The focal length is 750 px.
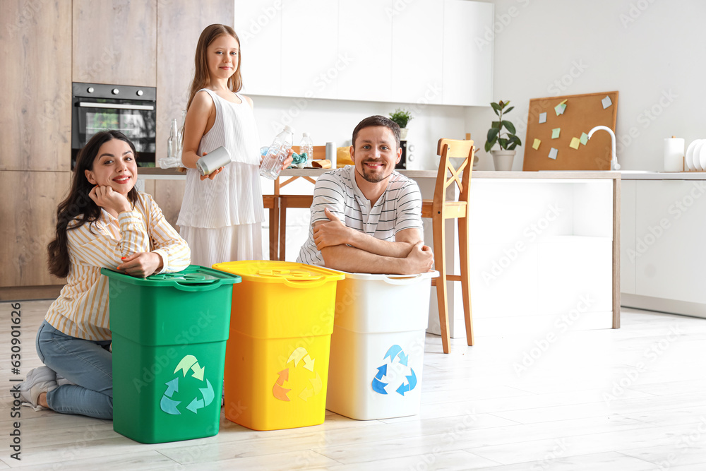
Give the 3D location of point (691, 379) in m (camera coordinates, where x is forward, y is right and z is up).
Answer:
(2.95, 1.34, -0.57)

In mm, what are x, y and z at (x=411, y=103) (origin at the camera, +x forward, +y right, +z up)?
(6305, 498, 1116)

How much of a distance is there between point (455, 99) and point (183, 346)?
15.7 feet

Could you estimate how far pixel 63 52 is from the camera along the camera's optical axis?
461 cm

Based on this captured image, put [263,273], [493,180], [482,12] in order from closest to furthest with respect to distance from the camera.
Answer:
1. [263,273]
2. [493,180]
3. [482,12]

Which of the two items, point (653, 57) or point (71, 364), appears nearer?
point (71, 364)

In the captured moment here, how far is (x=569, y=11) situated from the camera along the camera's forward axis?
5668mm

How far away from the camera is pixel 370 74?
602cm

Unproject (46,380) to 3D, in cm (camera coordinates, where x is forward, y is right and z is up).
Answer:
(234, -96, -46)

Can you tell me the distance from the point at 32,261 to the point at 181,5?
1904 mm

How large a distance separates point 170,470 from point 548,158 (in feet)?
15.2

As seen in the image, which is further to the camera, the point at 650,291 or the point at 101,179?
the point at 650,291

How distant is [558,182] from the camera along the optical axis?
418 centimetres

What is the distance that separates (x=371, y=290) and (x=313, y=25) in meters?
3.94

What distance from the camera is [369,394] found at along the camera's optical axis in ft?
7.55

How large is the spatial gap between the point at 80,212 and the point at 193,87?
0.65m

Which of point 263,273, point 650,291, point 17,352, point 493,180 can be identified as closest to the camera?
point 263,273

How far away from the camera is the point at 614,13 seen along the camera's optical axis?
5.29 metres

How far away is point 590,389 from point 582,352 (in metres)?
0.71

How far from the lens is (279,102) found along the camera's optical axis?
604cm

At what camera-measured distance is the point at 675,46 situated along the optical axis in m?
4.84

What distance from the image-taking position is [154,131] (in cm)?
490

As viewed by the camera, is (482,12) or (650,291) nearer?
(650,291)
